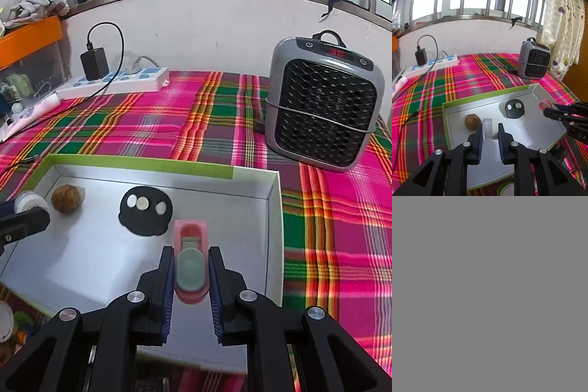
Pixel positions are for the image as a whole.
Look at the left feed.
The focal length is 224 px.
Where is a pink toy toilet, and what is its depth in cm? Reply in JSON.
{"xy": [191, 262], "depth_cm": 10.8}
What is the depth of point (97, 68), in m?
0.372
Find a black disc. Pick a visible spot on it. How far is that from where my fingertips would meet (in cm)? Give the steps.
Where the fingertips would meet: pixel (190, 258), depth ≈ 12.9 cm
Black disc: pixel (146, 216), depth ≈ 17.6 cm
Forward = object depth - fingertip depth = 17.6 - 12.9 = 4.7 cm
Right of the fingertips ≈ -3.5 cm
Down from the fingertips ≈ -2.1 cm
Distance = √(forward² + right² + down²) = √(4.7² + (-3.5)² + (-2.1)²) = 6.2 cm
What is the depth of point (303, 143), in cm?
20.0
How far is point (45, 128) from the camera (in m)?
0.332
